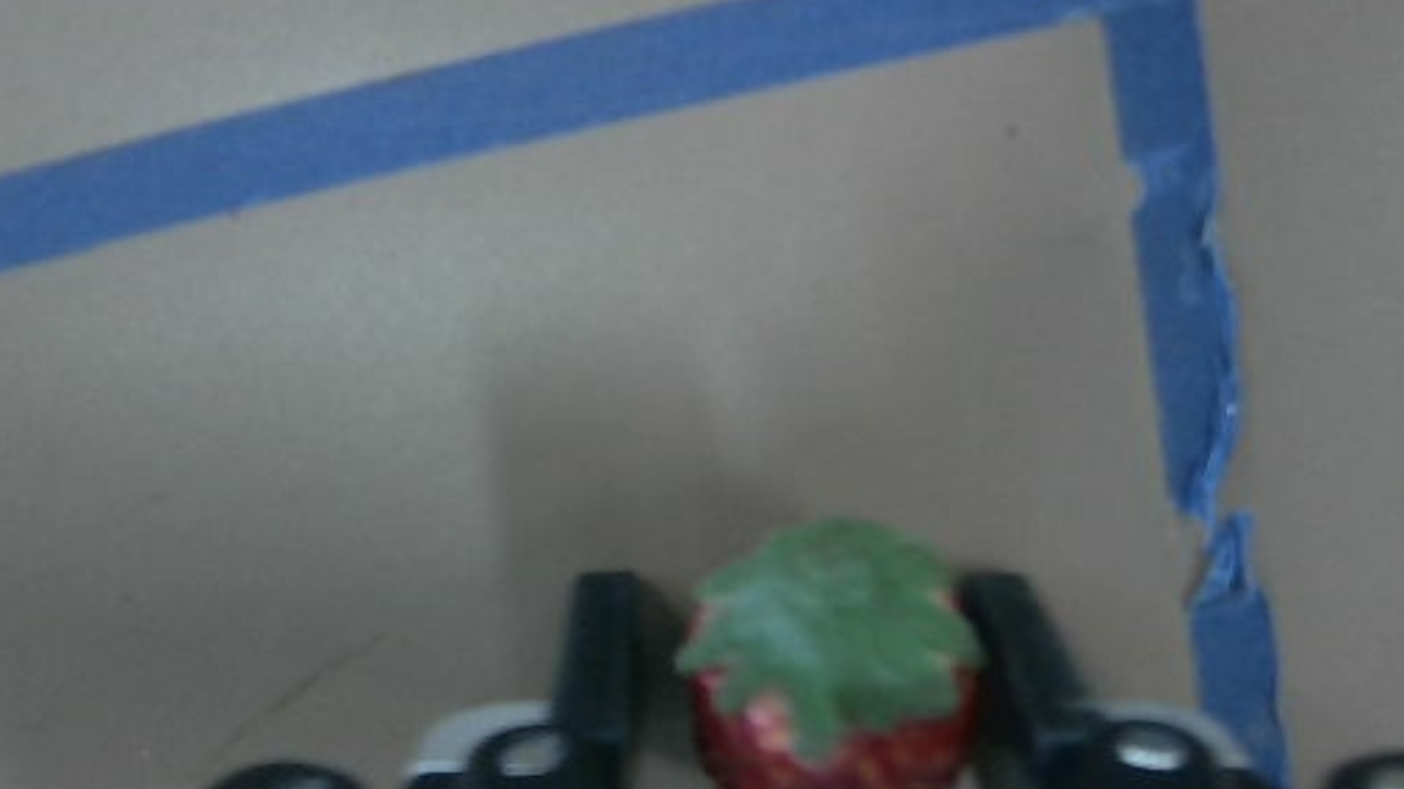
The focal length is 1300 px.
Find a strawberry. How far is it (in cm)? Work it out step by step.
Location: (829, 660)
Edges: (696, 720), (978, 650)
Size in the image = sqrt((978 - 696)^2 + (720 - 650)^2) = 291 px
Actual size: about 2.9 cm
Depth = focal length * actual size / size in the image = 1300 * 2.9 / 291 = 13.0 cm
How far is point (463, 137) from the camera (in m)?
0.139
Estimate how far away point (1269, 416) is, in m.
0.145
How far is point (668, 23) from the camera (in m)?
0.136
